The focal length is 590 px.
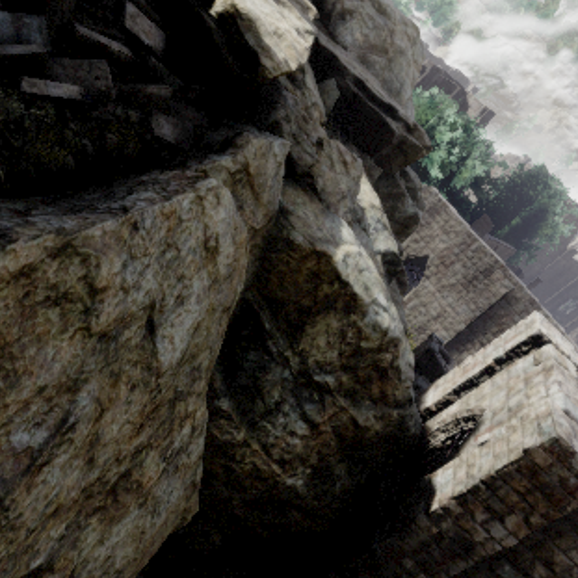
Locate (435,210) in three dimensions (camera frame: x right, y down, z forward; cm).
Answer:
(852, -470, 3602)

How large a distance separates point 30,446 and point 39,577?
197 cm

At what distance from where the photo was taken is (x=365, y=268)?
11262mm

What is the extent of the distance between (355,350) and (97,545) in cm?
571

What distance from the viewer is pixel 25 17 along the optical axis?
6743 mm

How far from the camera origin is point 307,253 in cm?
1027

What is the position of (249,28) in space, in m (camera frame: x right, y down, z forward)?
(-0.64, -4.11, 9.16)

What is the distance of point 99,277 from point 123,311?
1.98 feet

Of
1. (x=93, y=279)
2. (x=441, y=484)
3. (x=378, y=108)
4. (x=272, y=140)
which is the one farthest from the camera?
(x=378, y=108)

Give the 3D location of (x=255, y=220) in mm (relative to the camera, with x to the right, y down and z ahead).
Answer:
(-566, -1118, 9479)

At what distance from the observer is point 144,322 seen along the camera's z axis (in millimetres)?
6273

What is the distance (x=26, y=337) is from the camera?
4.81 meters

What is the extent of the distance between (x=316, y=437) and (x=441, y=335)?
81.9 feet

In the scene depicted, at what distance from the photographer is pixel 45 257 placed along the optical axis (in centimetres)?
472

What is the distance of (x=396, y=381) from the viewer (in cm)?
1163

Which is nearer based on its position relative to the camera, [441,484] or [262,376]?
[262,376]

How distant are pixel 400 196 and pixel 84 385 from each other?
55.4 ft

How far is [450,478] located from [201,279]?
789 cm

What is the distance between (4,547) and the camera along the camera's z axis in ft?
17.1

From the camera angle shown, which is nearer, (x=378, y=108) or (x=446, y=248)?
(x=378, y=108)

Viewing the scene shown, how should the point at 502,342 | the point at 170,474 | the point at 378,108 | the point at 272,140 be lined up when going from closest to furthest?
the point at 170,474 → the point at 272,140 → the point at 502,342 → the point at 378,108

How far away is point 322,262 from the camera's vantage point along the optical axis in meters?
10.4

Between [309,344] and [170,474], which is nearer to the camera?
[170,474]
